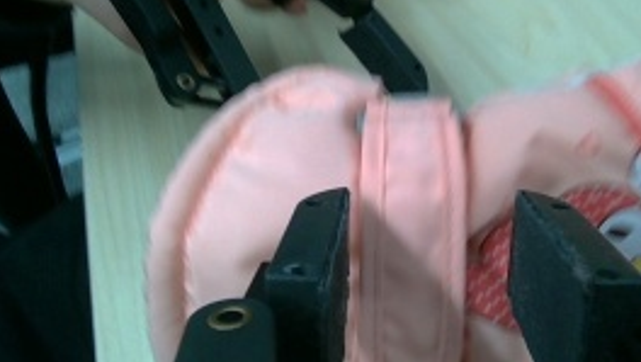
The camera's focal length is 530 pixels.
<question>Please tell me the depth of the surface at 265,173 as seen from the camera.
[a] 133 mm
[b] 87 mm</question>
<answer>[a] 133 mm</answer>
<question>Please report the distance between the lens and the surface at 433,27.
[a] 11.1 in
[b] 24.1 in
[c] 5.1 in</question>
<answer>[a] 11.1 in</answer>
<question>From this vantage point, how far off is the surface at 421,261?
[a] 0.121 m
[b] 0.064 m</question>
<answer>[a] 0.121 m</answer>
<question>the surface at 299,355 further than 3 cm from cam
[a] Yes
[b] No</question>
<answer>[a] Yes</answer>
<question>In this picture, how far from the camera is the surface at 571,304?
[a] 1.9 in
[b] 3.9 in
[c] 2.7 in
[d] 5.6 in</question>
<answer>[c] 2.7 in</answer>
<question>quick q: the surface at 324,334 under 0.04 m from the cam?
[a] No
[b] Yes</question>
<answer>[a] No</answer>
